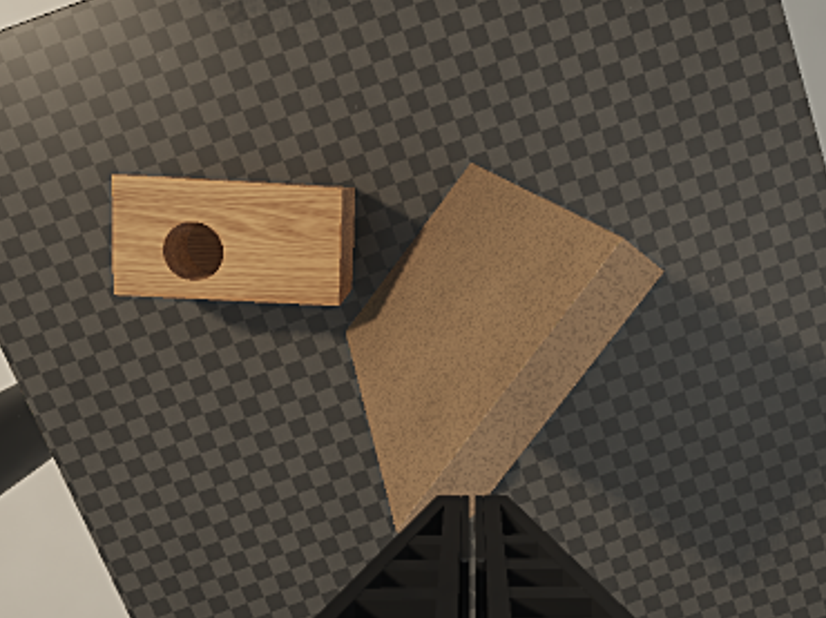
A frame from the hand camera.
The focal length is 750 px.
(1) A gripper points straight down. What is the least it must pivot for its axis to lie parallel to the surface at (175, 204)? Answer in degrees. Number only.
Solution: 90
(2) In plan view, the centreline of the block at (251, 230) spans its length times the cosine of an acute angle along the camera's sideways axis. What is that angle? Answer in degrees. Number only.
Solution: 3
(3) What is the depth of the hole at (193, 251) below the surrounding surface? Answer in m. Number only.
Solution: 0.045
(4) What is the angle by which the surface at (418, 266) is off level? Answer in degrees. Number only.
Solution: 76
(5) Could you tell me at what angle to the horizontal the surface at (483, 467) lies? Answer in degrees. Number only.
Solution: 14
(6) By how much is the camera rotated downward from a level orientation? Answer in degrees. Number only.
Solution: 80
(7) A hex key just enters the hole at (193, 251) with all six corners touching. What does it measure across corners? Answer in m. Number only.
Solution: 0.036
